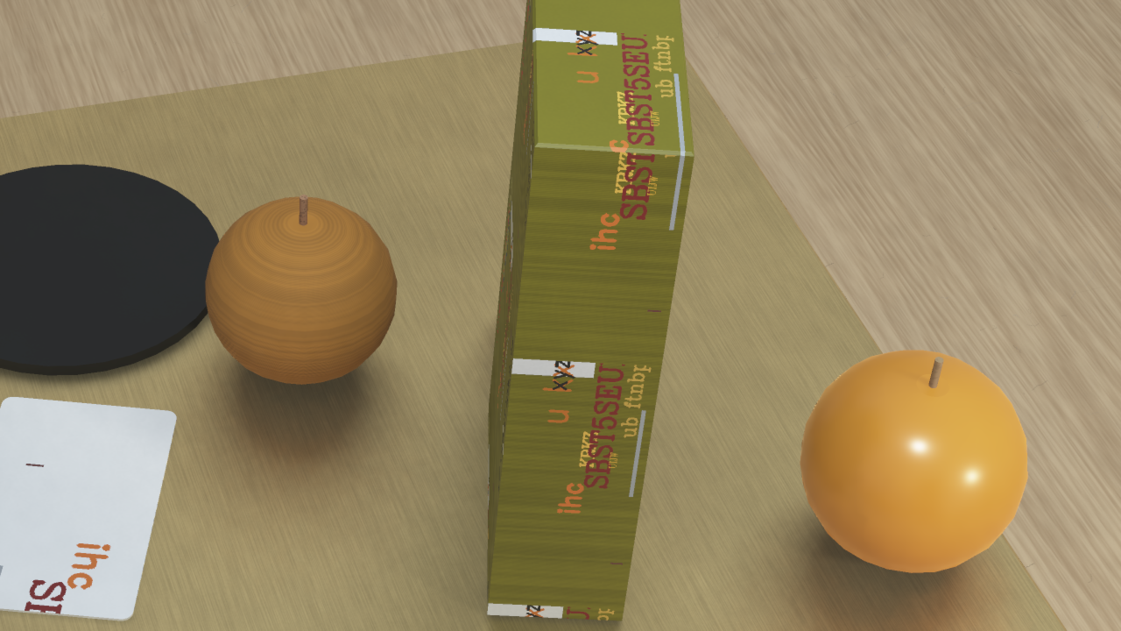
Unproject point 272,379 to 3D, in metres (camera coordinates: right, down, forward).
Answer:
(-0.091, 0.020, 0.789)

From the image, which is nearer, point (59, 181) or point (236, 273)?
point (236, 273)

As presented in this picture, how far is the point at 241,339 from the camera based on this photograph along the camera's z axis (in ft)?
2.50

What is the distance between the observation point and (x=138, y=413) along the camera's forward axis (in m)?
0.77

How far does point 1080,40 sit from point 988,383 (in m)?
1.40

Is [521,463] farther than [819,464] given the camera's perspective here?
No

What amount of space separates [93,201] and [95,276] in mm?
39

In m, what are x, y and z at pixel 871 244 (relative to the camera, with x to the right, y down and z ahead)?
(0.231, -0.053, 1.846)

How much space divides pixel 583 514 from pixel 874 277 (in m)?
1.15

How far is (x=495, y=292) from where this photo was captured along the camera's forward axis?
32.67 inches

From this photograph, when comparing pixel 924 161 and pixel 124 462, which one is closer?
pixel 124 462

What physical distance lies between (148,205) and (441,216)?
100 mm

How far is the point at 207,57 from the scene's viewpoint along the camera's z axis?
1.95 metres

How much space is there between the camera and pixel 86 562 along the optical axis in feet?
2.38

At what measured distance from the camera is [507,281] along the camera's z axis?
2.322ft

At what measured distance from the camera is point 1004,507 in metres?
0.72

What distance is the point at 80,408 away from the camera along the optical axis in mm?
771
